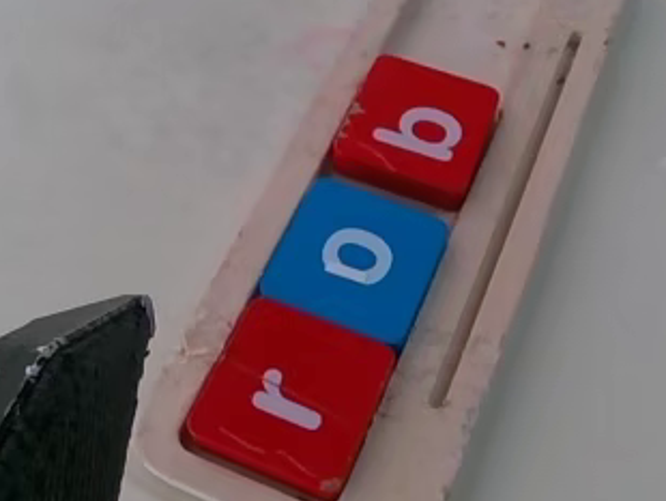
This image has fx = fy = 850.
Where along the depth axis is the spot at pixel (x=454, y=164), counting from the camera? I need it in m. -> 0.190 metres.
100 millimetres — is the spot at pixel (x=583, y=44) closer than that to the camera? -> No.
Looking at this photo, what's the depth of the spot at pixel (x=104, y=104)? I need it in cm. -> 21.0 centimetres.
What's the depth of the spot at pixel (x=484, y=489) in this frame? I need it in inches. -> 6.4 inches.
